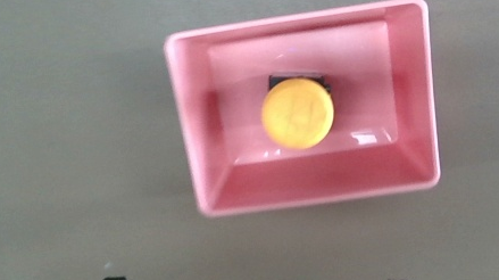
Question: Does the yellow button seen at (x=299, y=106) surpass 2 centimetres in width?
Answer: Yes.

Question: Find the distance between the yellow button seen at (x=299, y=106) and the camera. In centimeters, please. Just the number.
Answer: 23.7

